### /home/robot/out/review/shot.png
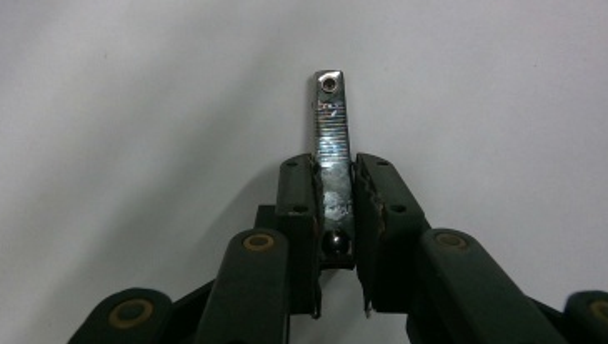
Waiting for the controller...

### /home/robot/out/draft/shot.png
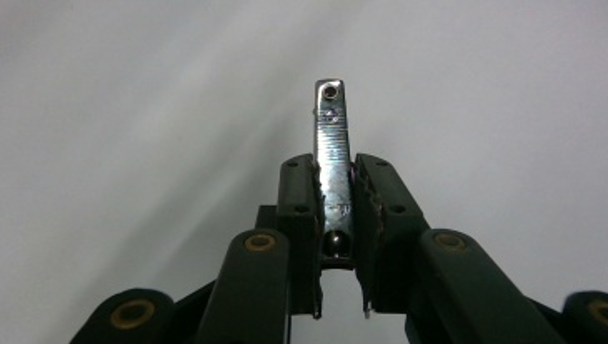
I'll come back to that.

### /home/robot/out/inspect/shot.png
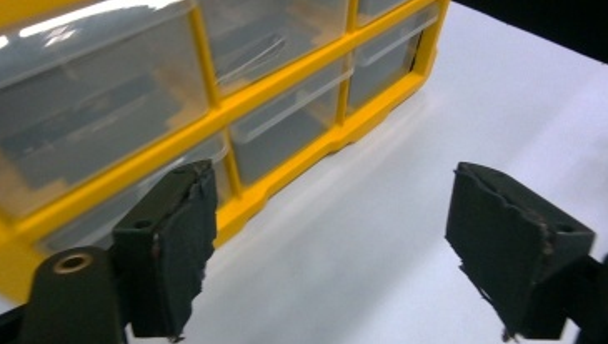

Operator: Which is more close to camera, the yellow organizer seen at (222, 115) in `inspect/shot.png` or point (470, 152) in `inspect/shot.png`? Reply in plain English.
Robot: the yellow organizer seen at (222, 115) in `inspect/shot.png`
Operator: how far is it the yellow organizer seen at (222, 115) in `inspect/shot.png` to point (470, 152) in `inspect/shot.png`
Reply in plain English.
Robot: Looks like 25.4 centimetres.
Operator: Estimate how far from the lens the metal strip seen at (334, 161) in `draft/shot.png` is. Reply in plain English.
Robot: The metal strip seen at (334, 161) in `draft/shot.png` sits about 9.1 centimetres away.
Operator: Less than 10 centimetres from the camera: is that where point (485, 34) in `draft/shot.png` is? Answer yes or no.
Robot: no
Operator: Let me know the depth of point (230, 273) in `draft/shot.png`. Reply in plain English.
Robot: Looks like 6.3 centimetres.
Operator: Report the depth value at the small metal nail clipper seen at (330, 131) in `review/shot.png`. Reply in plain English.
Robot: 9.0 centimetres or so.
